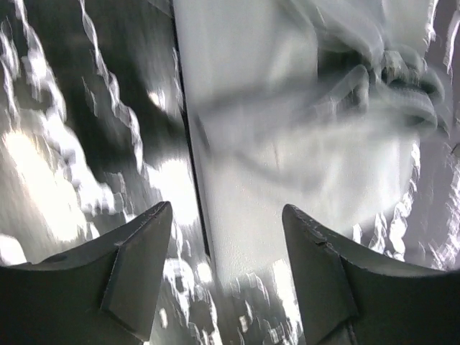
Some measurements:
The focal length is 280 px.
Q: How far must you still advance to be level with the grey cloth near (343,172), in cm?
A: 9.4 cm
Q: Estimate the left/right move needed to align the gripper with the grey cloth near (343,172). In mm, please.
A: 109 mm right
